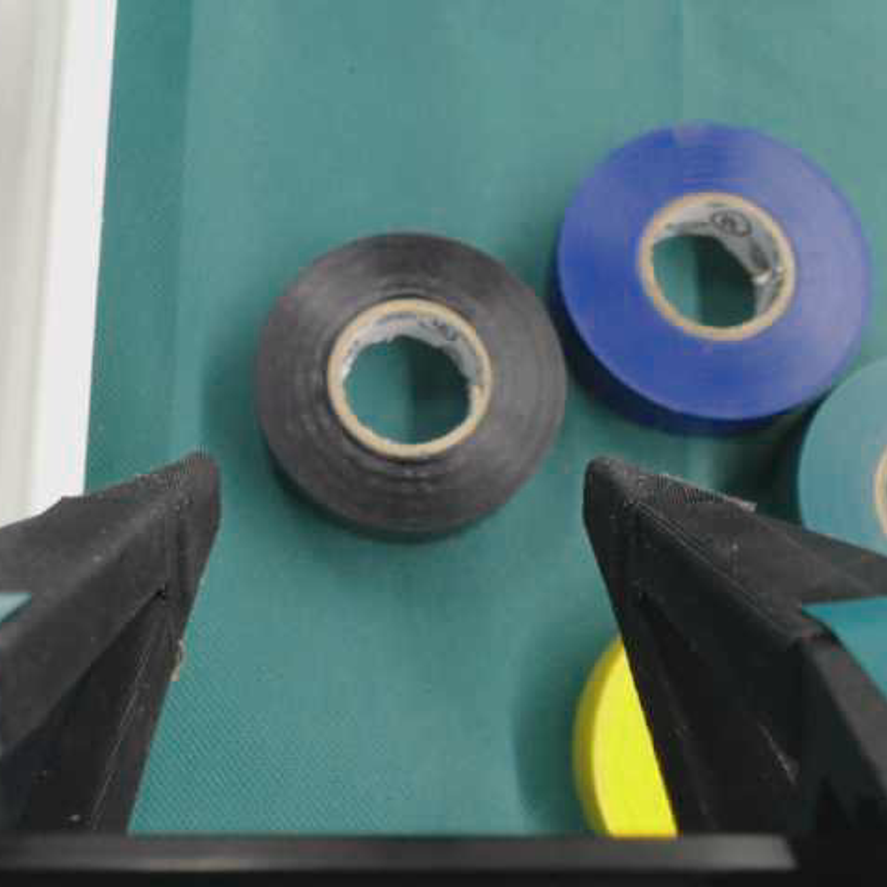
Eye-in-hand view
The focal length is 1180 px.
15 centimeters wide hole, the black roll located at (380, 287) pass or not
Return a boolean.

True

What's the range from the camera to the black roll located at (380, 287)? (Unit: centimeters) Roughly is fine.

About 27 centimeters.

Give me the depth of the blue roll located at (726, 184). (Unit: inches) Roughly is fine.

About 11 inches.

